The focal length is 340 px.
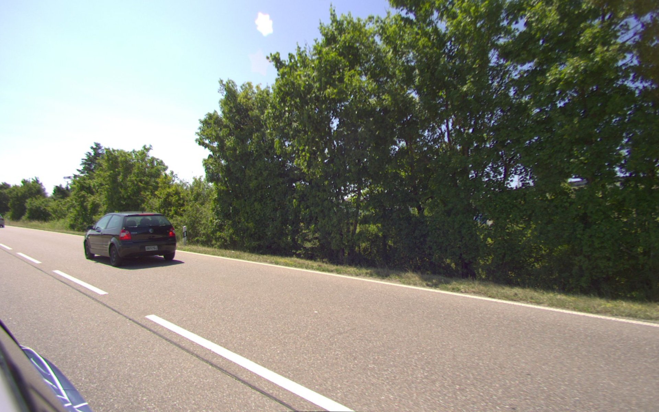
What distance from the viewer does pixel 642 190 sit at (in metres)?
6.09

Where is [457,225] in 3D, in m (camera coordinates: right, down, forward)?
(3.16, 0.48, 8.14)

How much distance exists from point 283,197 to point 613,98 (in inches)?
353

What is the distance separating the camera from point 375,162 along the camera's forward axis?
9.05 m

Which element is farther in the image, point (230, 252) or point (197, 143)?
point (197, 143)

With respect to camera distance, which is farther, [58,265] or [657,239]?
[58,265]

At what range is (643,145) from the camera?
6.26 m

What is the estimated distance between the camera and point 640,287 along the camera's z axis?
6.34 metres

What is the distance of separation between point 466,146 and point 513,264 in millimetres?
3186

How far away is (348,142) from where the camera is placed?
34.2ft

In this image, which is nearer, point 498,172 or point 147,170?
point 498,172

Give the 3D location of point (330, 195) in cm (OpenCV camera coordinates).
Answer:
(16, -28, 1032)

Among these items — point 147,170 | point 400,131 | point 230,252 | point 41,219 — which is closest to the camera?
point 400,131

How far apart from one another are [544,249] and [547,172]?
182 cm

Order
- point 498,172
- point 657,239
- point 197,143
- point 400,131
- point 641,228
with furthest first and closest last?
point 197,143 > point 400,131 > point 498,172 > point 641,228 > point 657,239

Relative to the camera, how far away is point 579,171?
6754 mm

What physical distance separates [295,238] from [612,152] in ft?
27.9

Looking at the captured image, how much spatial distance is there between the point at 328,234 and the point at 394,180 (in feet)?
9.10

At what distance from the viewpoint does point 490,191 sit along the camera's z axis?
25.4 ft

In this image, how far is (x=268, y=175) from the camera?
1272 cm

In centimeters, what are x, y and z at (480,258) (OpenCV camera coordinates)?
(354, 118, 775)

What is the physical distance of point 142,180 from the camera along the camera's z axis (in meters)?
22.6

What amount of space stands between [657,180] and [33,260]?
17.2 meters
